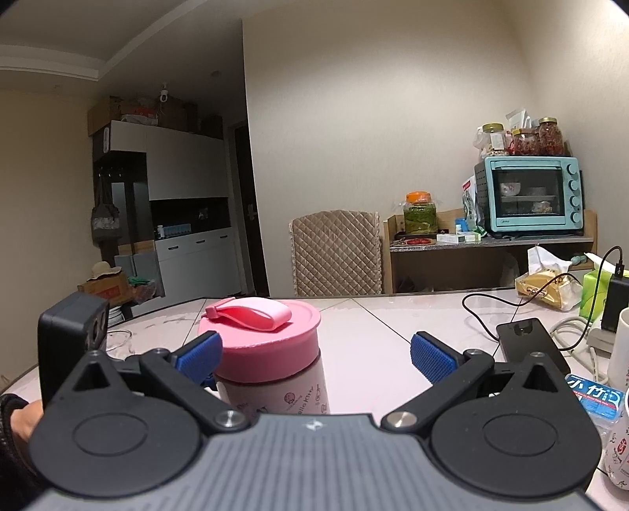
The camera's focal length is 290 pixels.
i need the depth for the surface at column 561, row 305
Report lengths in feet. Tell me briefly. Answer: 1.2 feet, roughly.
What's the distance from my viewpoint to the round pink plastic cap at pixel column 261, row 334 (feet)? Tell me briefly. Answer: Somewhere near 0.6 feet.
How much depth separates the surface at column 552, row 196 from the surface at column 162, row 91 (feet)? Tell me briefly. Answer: Depth difference is 3.7 feet.
